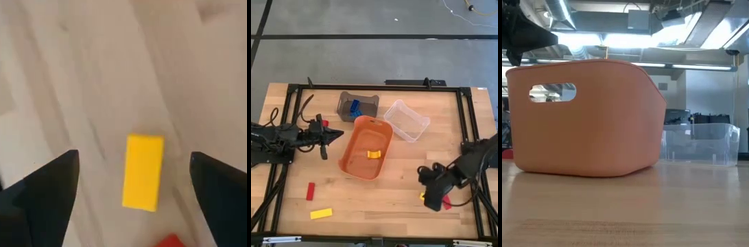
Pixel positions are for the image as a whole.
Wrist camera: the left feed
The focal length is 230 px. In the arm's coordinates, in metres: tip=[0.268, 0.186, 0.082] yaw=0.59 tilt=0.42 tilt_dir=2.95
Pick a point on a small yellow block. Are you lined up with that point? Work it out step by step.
Small yellow block: at (143, 170)
Spot straight below the gripper: (158, 134)
Error right in the image ≈ -0.011 m
Error up in the image ≈ -0.029 m
Image right, in the arm's axes = (cos(yaw), sin(yaw)) = (cos(0.59), sin(0.59)) = (0.831, 0.556)
Image up, in the arm's axes = (-sin(yaw), cos(yaw)) = (-0.556, 0.831)
Move = error right × image right + error up × image up = -0.011 × (0.831, 0.556) + (-0.029) × (-0.556, 0.831) = (0.007, -0.030) m
Target = tip + move = (0.268, 0.186) + (0.007, -0.030) = (0.275, 0.156) m
Distance to move = √(0.007² + (-0.030)²) = 0.031 m
Lined up (within 0.02 m)? 0.031 ≥ 0.02, so no
